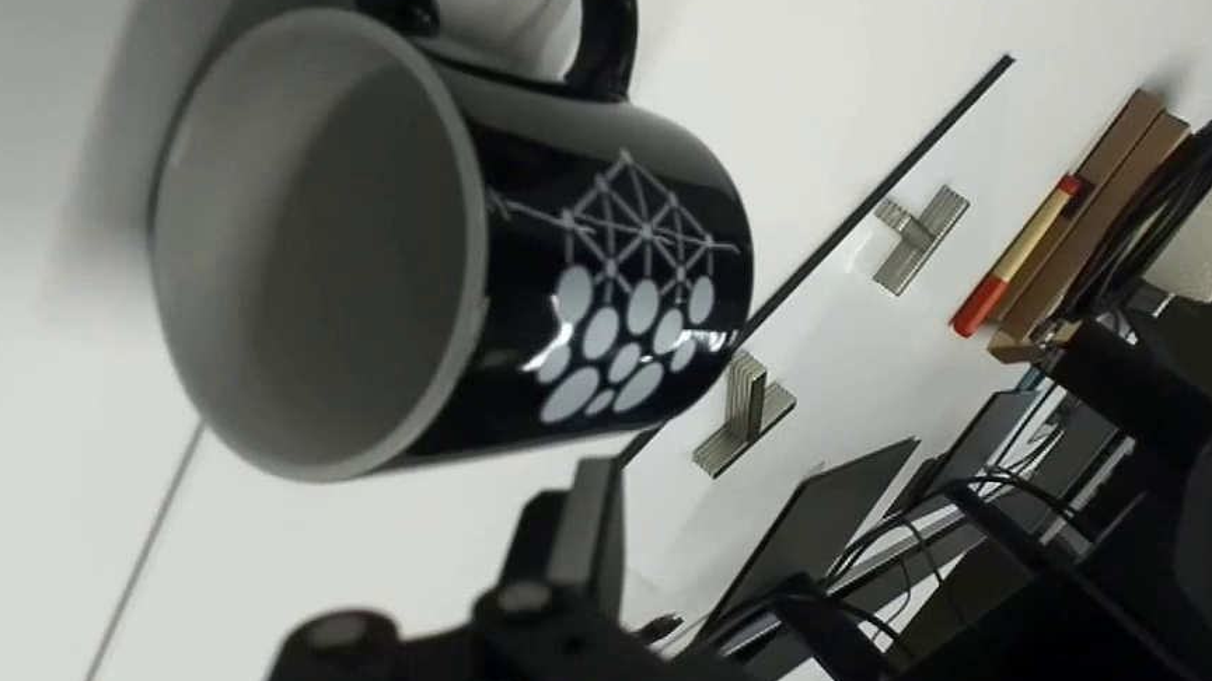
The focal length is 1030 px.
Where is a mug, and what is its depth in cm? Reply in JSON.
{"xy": [419, 250], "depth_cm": 23.7}
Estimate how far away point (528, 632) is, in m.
0.11
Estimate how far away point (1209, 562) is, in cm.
15.3
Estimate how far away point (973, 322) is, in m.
0.75
